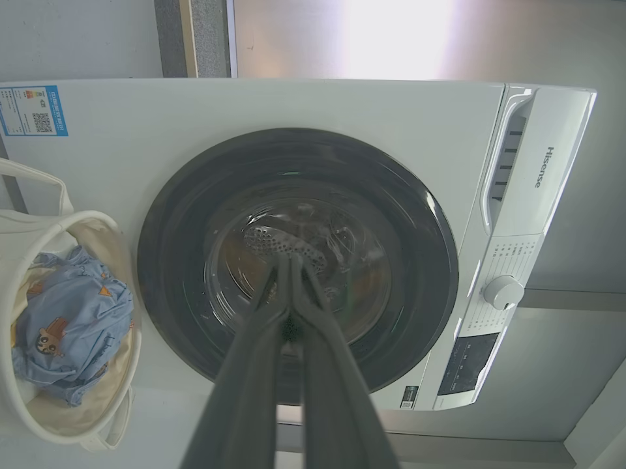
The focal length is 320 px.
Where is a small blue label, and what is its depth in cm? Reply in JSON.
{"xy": [29, 108], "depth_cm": 41.0}
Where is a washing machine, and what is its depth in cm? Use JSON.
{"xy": [392, 178], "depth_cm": 38.0}
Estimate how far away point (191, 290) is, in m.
0.486
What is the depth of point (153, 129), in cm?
40.8
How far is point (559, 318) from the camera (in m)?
1.288
